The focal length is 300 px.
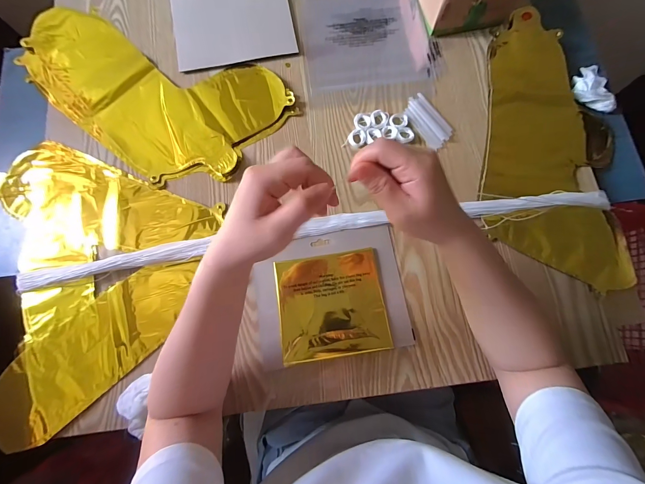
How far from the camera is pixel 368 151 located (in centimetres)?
22.2

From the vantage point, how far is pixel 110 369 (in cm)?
39.1

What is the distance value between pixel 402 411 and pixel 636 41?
1443 millimetres

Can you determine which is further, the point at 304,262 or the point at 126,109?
the point at 126,109

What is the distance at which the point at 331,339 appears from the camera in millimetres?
394

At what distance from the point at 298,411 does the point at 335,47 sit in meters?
0.600

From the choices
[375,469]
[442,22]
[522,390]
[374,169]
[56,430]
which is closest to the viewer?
[374,169]

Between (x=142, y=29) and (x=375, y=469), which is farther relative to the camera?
(x=142, y=29)

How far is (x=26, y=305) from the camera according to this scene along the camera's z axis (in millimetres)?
409

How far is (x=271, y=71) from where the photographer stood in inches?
18.98

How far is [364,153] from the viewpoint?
22.4 centimetres

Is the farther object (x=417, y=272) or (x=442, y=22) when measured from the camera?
(x=442, y=22)

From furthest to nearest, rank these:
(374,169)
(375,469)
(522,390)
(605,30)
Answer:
(605,30) > (522,390) > (375,469) > (374,169)

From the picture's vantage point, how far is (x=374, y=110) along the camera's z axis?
472mm

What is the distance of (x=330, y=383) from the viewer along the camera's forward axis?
383 millimetres

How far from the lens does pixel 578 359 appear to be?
0.386 meters

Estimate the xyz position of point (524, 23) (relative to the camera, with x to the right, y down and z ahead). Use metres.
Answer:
(0.329, -0.356, 0.488)

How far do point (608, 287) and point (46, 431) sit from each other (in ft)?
2.441

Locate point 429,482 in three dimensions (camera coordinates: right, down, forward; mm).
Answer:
(93, 209, 262)

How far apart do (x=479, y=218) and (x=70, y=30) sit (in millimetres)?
720

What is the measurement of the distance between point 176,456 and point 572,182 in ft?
1.946

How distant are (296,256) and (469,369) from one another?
26.7cm

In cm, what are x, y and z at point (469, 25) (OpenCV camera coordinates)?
(24.2, -35.7, 49.5)
